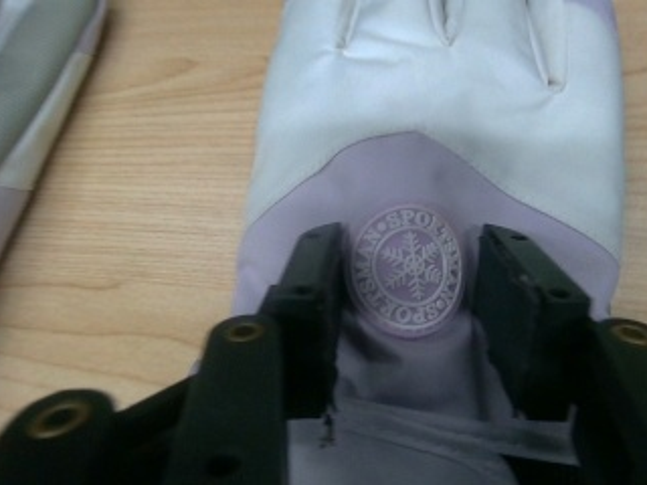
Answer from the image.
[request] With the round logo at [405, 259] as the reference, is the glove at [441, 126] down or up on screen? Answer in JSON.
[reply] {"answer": "up"}
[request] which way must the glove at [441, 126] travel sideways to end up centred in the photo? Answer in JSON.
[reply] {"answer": "left"}
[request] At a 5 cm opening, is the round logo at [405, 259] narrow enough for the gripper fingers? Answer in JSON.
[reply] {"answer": true}
